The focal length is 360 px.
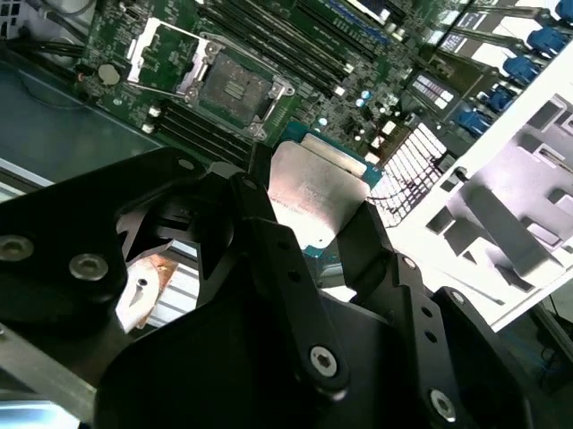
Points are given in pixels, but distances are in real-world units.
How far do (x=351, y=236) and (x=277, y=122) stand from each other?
0.809ft

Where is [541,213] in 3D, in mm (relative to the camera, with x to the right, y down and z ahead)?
(320, 2, 438)

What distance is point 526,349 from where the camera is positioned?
1820 mm

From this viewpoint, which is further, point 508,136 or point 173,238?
point 508,136

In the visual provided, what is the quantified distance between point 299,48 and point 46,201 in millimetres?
308

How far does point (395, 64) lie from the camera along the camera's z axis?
34.1 centimetres

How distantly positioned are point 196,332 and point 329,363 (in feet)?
0.083

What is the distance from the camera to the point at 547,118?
0.342 meters

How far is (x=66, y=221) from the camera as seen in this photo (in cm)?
7.2

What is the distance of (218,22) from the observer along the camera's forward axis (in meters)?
0.322

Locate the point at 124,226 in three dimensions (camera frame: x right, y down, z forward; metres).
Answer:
(-0.039, 0.004, 0.085)

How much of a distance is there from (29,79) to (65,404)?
38.7 centimetres

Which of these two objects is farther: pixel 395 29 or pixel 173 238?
pixel 395 29

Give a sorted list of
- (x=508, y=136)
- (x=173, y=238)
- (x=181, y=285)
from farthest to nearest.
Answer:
(x=181, y=285) > (x=508, y=136) > (x=173, y=238)

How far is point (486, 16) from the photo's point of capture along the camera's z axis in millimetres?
318

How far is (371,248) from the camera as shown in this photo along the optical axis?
13.6 centimetres

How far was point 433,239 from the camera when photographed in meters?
0.471

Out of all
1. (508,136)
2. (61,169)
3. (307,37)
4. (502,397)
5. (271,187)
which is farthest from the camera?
(307,37)

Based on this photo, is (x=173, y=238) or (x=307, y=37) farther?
(x=307, y=37)

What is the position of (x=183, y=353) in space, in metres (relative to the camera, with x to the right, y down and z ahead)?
(-0.018, 0.025, 0.062)

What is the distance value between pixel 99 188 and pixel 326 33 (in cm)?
30.2

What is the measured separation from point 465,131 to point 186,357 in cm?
25.6

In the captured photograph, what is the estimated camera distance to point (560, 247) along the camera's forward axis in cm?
46.3
